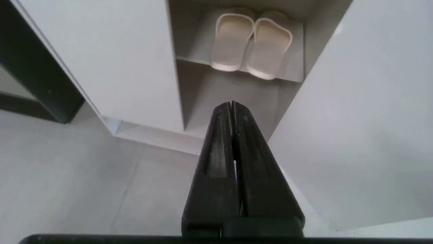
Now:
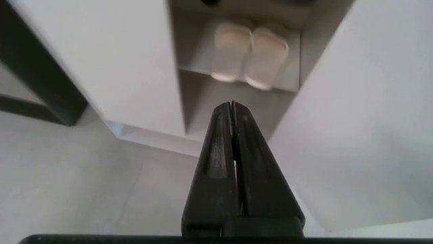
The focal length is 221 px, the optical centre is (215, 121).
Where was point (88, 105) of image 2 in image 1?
[84, 102]
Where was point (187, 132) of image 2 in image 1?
[186, 128]
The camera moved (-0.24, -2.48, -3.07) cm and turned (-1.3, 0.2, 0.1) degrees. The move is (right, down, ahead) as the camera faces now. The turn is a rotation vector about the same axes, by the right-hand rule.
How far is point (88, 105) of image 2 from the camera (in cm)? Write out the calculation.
In image 1: (84, 102)
Lens distortion: small
Without the rotation = (84, 102) rotated by (1.3, -0.2, -0.1) degrees = (83, 97)
Shift in y = 97 − 105 = -8 px, too small to triangulate
Depth by eye ≈ 85.5 cm
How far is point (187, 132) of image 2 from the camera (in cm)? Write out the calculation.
In image 1: (186, 128)
Lens distortion: small
Without the rotation = (186, 128) rotated by (1.3, -0.2, -0.1) degrees = (185, 123)
Shift in y = 123 − 132 = -9 px, too small to triangulate
Depth by eye ≈ 65.6 cm
